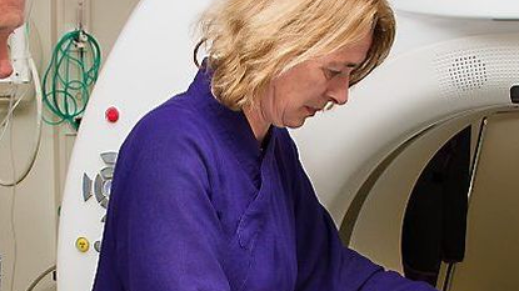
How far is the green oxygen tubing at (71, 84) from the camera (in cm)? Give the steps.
Edge pixels: (87, 31), (52, 124)
Real size ≈ 28.9 cm
Apparent size = √((87 − 52)² + (124 − 31)²) = 99 px
Focal length ≈ 870 px
Depth = focal length × real size ÷ apparent size = 870 × 28.9 ÷ 99 = 254.0 cm
